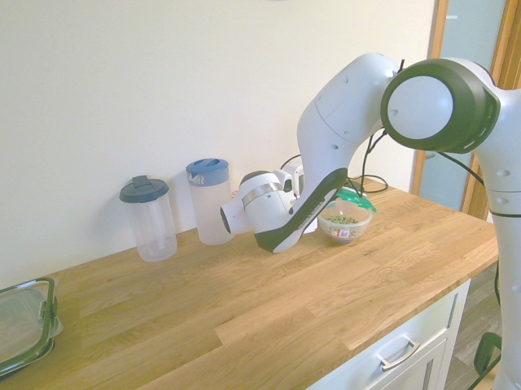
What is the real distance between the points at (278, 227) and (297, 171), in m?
0.20
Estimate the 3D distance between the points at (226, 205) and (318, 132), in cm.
31.3
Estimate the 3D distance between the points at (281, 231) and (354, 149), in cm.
21.0
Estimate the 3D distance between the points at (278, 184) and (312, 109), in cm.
21.6
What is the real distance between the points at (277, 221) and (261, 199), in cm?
5.9
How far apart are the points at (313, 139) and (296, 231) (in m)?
0.20
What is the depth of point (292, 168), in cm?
79.5
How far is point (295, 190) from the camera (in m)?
0.79
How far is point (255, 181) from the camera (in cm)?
67.7
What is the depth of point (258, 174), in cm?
68.6
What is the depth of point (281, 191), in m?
0.68
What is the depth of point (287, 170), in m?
0.80
